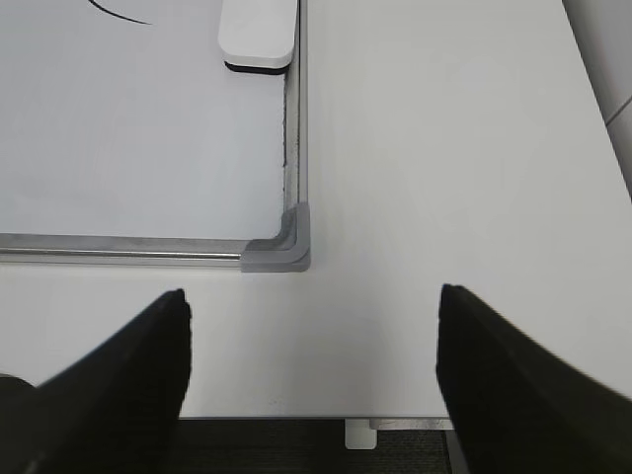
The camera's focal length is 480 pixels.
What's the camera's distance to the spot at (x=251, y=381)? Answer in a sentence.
It's roughly 11.8 inches from the lens.
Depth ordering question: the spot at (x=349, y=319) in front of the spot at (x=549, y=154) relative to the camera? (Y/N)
Y
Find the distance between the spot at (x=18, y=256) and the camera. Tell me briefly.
Maybe 12.6 inches.
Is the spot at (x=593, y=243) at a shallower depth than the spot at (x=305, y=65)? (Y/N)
Y
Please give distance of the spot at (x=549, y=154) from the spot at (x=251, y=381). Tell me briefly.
approx 11.6 inches
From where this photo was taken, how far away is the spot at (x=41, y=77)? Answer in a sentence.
The spot at (x=41, y=77) sits about 15.3 inches away.
